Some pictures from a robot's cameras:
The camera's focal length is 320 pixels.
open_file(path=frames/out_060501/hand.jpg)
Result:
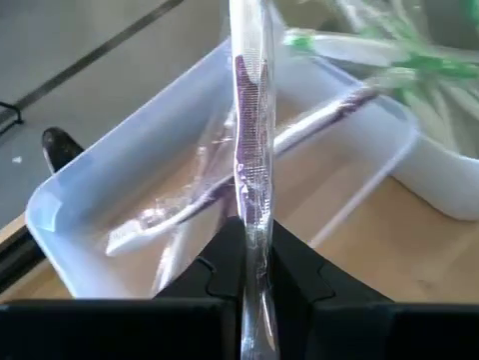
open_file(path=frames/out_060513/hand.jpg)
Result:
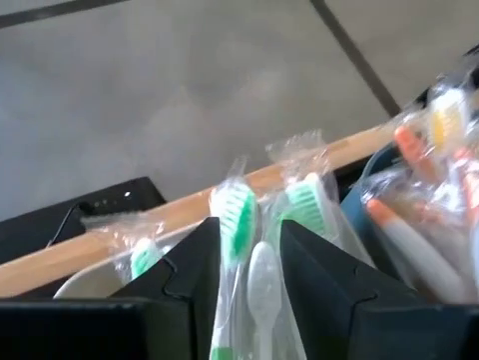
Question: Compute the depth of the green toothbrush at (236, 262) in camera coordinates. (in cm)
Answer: 13.3 cm

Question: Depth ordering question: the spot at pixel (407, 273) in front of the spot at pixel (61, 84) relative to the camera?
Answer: yes

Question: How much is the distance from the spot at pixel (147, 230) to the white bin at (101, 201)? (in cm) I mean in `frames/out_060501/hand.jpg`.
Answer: 4.0 cm

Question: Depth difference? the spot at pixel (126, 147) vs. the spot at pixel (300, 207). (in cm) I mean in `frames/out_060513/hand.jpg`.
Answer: 106.1 cm

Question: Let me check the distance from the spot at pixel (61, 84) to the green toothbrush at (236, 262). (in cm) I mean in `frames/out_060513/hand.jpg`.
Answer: 140.0 cm

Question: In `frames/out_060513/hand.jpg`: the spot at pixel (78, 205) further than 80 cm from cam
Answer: no

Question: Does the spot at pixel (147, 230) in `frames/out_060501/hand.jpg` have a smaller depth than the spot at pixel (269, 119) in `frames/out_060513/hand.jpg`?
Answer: yes

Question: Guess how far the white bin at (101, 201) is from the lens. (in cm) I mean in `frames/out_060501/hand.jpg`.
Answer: 21.2 cm

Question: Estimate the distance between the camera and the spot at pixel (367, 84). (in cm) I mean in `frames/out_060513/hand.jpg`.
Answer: 145.5 cm

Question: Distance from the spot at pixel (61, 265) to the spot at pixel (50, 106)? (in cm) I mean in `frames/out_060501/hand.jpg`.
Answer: 161.3 cm

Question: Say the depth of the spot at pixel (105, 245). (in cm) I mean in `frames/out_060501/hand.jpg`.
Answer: 21.0 cm

